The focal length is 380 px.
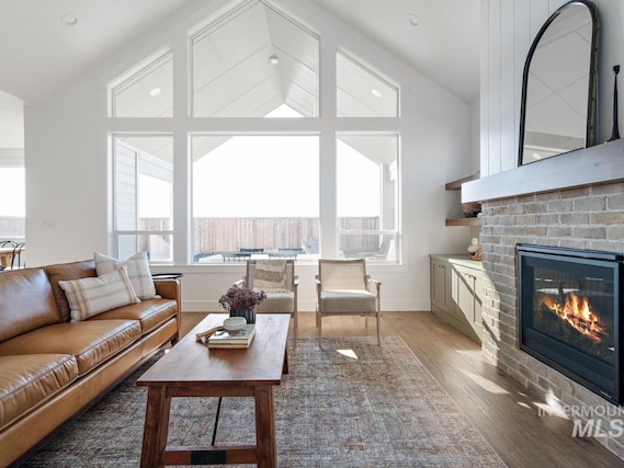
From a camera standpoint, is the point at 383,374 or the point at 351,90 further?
the point at 351,90

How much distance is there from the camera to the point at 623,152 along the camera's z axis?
1693mm

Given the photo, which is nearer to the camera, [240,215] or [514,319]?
[514,319]

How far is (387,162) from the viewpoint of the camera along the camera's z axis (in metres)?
5.22

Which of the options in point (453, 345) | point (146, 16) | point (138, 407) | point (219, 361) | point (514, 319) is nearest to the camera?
point (219, 361)

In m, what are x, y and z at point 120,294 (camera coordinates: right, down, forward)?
(-1.57, 0.49, 3.14)

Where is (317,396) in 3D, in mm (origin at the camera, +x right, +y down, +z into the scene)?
(36, 1070, 2525)

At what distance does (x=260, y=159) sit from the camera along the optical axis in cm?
524

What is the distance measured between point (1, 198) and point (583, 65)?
9413mm

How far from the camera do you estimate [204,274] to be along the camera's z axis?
5.06 metres

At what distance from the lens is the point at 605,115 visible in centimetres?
200

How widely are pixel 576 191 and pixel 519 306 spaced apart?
981 millimetres

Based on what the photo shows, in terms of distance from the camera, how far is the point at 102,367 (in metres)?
2.31

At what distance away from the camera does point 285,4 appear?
4986 millimetres

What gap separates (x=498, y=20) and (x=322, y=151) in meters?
2.50

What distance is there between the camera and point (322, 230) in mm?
5078

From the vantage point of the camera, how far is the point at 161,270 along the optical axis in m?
5.07

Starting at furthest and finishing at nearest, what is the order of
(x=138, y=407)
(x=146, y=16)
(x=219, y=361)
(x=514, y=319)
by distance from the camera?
(x=146, y=16) → (x=514, y=319) → (x=138, y=407) → (x=219, y=361)

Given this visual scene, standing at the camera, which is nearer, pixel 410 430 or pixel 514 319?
pixel 410 430

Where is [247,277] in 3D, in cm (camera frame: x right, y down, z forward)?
(-72, 49, 424)

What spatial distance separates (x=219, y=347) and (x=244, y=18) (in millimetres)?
4584

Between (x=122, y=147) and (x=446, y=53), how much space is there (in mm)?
4284

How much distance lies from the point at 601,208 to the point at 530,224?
2.20 feet
